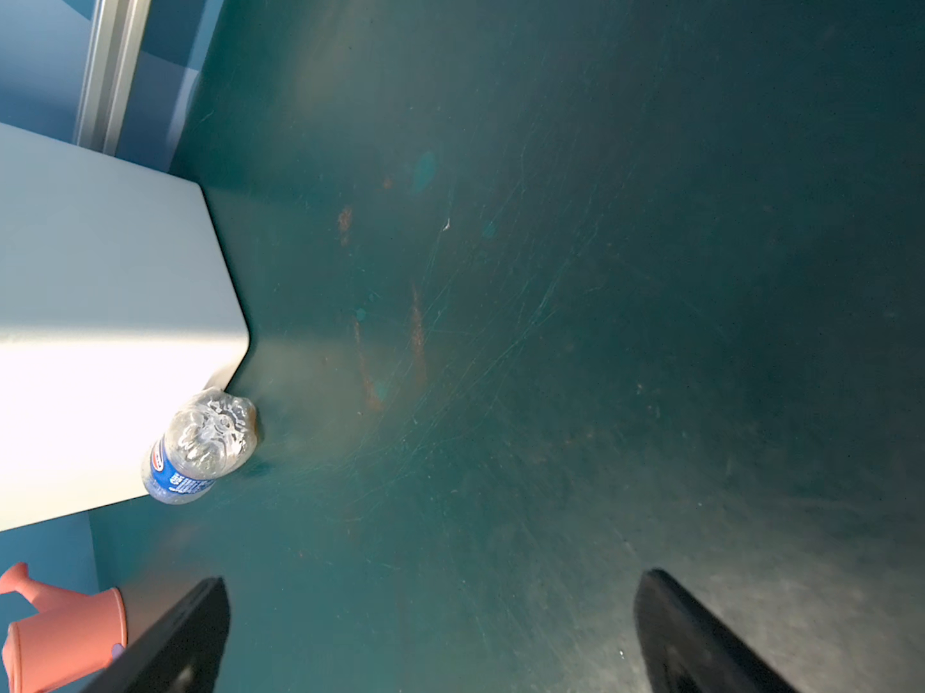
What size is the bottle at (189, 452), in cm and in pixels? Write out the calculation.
True span ≈ 11.1 cm
Opposite edges: (146, 487), (252, 403)
Span in the image = √((252 - 146)² + (487 - 403)²) = 135 px
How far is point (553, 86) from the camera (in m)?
0.18
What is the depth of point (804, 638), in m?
0.12
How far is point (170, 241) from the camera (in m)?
0.36
